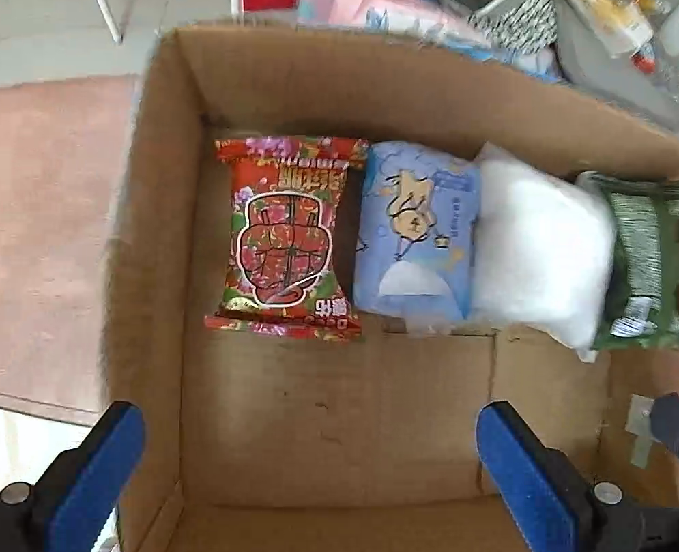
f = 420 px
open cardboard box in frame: yes
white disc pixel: white disc not found
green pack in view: yes
